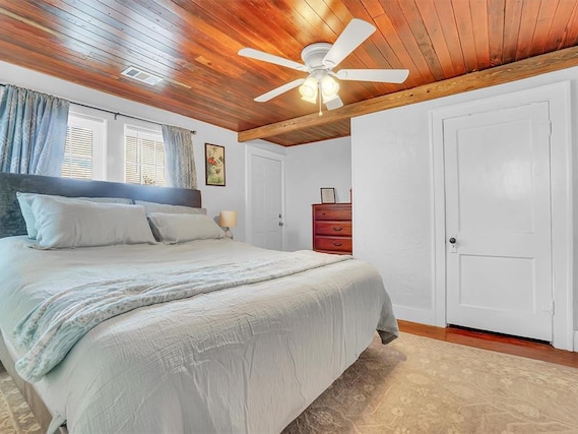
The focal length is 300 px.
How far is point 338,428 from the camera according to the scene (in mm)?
1497

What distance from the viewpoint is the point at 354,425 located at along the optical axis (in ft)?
4.99

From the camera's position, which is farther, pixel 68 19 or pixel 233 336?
pixel 68 19

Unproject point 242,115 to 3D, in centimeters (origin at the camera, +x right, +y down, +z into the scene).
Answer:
(-61, -132, 384)

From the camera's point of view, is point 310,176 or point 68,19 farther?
point 310,176

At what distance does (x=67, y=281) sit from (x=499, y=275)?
3.30 m

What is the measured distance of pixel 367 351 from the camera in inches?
93.2

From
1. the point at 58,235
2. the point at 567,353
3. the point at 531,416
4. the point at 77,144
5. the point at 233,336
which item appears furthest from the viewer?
the point at 77,144

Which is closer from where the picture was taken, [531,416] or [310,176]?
[531,416]

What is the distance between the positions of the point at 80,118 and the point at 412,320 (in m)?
3.97

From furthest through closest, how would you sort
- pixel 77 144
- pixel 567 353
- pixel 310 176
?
1. pixel 310 176
2. pixel 77 144
3. pixel 567 353

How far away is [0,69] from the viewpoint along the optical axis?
238cm

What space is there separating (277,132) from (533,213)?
3004 mm

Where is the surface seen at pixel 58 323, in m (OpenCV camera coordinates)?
(-0.69, 0.32, 0.87)

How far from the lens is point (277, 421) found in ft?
3.90

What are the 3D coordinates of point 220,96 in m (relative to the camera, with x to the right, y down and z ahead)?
(-0.74, -1.30, 3.19)

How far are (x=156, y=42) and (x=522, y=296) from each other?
12.0 ft

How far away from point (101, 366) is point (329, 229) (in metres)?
3.82

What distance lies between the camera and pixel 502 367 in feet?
7.13

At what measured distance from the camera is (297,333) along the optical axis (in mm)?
1303

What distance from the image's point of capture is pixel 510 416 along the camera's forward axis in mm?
1629

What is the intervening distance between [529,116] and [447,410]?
8.17ft

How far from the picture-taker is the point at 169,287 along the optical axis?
1.21m
